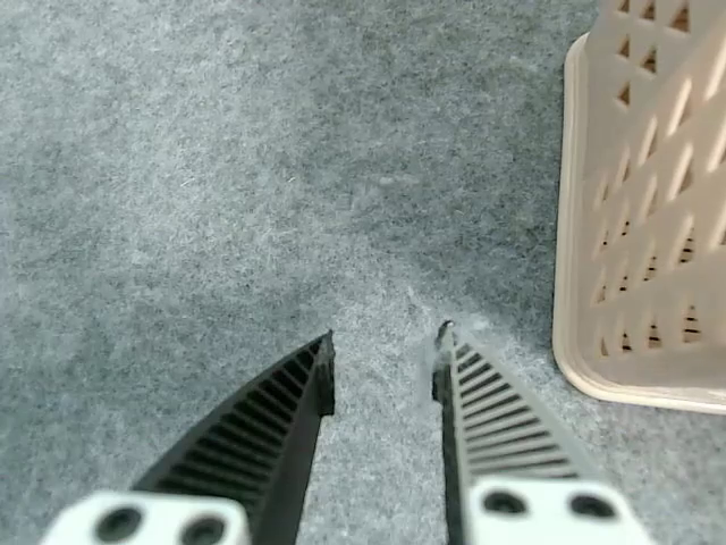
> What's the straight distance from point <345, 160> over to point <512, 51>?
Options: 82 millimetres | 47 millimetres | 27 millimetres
82 millimetres
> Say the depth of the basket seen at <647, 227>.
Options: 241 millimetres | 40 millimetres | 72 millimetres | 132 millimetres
132 millimetres
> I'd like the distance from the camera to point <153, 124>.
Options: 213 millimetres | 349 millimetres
213 millimetres
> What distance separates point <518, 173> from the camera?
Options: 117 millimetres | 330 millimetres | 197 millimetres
197 millimetres
